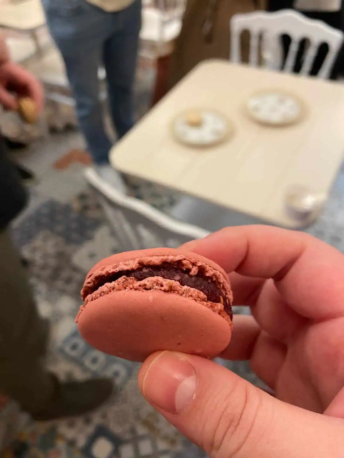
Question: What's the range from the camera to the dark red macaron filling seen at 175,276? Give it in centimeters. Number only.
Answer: 15.6

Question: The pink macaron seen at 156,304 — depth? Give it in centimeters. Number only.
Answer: 14.4

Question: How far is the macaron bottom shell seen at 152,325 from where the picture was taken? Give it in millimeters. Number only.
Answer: 148

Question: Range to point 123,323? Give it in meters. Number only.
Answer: 0.150

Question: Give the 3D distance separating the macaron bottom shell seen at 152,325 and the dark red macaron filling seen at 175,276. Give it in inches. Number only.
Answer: 0.6

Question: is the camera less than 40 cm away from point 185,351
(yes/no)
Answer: Yes.

